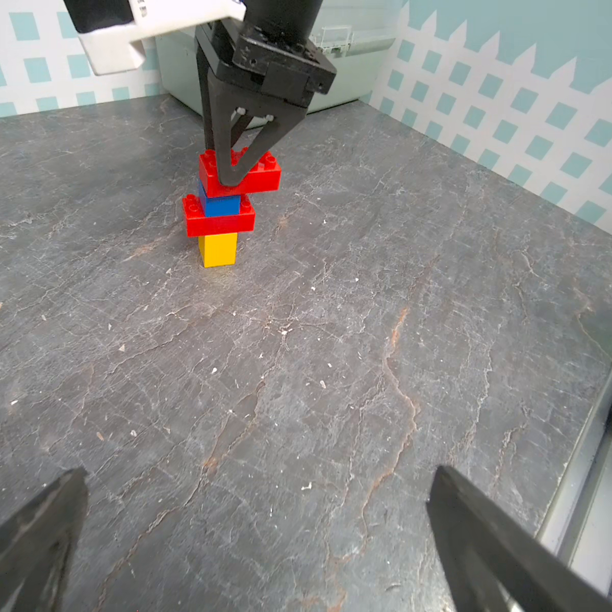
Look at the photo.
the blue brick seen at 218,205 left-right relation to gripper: left
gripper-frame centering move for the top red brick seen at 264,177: right 0.8 cm / up 4.2 cm
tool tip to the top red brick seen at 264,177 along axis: 24.0 cm
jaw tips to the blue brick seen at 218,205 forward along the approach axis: 24.0 cm
